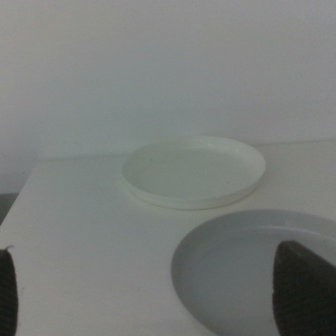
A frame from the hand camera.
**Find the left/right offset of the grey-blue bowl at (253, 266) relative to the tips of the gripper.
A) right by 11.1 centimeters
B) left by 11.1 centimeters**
A

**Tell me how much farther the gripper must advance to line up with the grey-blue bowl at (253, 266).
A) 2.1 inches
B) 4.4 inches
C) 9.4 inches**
C

